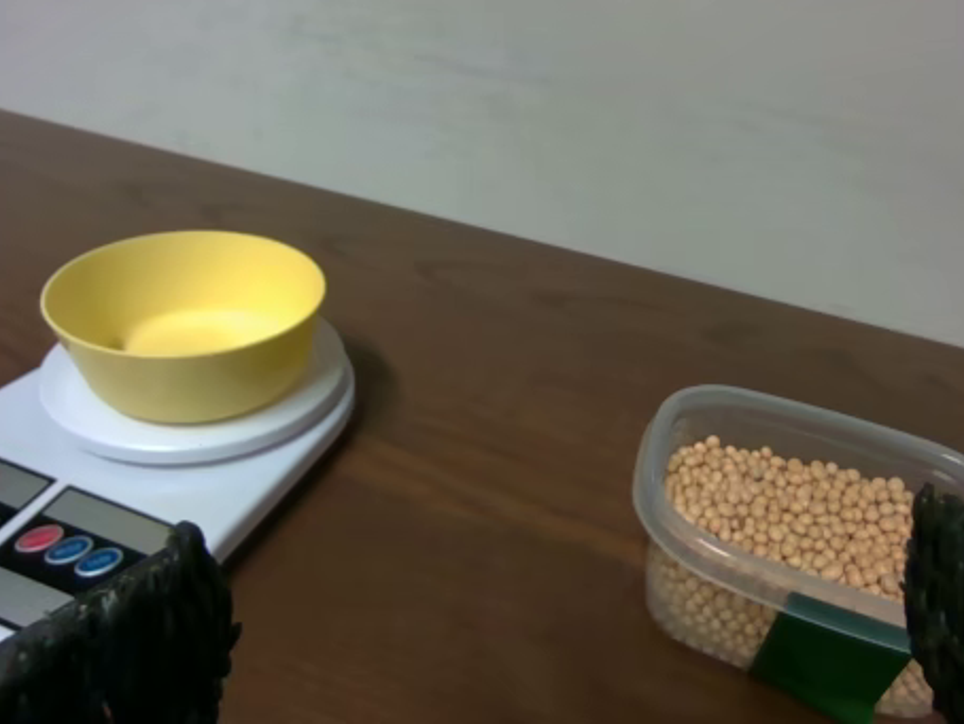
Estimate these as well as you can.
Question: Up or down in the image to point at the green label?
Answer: Down.

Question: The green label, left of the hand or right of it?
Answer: Right.

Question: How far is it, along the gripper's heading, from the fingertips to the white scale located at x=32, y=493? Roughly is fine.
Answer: 16cm.

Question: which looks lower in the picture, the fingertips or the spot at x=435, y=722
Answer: The spot at x=435, y=722.

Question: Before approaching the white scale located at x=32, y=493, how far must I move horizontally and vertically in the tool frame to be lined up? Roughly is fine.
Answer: Left: 21cm, down: 10cm.

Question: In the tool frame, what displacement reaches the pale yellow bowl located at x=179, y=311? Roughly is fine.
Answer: Left: 19cm, down: 7cm, forward: 26cm.

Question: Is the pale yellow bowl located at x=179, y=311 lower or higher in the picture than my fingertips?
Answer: Higher.

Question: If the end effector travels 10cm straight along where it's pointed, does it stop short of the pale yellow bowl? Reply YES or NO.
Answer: YES.

